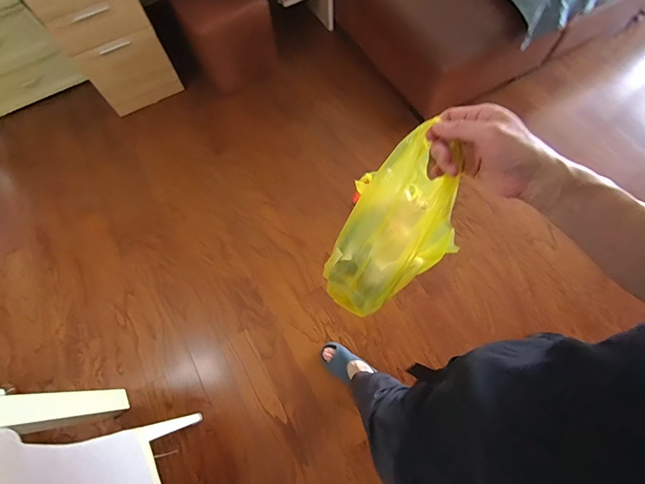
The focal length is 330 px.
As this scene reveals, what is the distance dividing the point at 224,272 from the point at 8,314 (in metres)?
0.98

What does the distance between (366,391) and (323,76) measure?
1628mm

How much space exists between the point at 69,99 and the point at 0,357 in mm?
1399

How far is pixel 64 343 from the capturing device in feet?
4.82

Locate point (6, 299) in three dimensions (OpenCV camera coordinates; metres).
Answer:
(-1.456, 0.263, 1.530)

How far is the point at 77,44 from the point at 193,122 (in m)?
0.56

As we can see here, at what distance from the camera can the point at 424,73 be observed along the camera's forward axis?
1668 mm

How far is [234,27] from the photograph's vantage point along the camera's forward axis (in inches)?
63.87

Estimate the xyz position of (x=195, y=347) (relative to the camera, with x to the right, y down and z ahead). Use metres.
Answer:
(-0.549, 0.454, 1.432)

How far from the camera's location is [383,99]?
70.99 inches

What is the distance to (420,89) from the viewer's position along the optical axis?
5.732 feet

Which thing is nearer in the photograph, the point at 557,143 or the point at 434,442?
the point at 434,442

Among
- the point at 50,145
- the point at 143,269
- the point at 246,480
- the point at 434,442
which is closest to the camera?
the point at 434,442

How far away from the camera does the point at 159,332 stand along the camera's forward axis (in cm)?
146.1

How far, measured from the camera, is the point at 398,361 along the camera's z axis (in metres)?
1.36

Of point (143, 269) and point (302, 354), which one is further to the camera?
point (143, 269)

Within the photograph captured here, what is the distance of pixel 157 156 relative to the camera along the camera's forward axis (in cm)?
174.1

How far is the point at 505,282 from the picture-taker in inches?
58.40

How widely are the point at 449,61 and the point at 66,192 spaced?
203.2 cm

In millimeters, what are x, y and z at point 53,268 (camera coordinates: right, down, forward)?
(-1307, 127, 1613)

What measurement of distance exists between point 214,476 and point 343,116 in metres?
1.75

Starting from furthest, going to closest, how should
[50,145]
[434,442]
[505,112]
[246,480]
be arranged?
[50,145] > [246,480] > [434,442] > [505,112]

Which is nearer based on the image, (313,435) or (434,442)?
(434,442)
